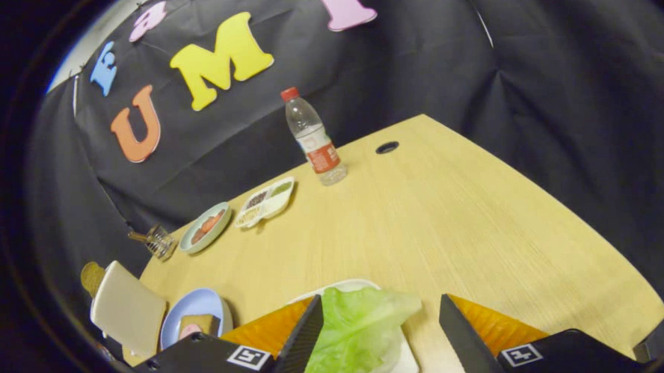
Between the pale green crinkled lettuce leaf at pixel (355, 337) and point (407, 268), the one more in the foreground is the pale green crinkled lettuce leaf at pixel (355, 337).
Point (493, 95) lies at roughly 27.1 inches from the camera.
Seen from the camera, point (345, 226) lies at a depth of 13.7 inches.
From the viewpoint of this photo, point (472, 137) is 31.4 inches away.
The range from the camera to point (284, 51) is 26.8 inches.
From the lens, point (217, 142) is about 32.2 inches away.
